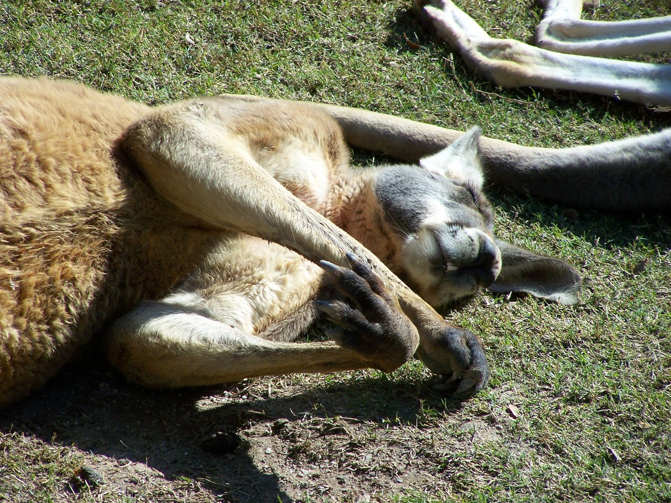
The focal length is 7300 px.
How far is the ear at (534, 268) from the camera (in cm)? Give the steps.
Opposite edges: (490, 285), (579, 300)
Real size ≈ 8.7 cm
Size in pixels = sqrt((579 - 490)^2 + (300 - 285)^2) = 90 px
Distance = focal length * real size / size in pixels = 7300 * 8.7 / 90 = 705.7 cm
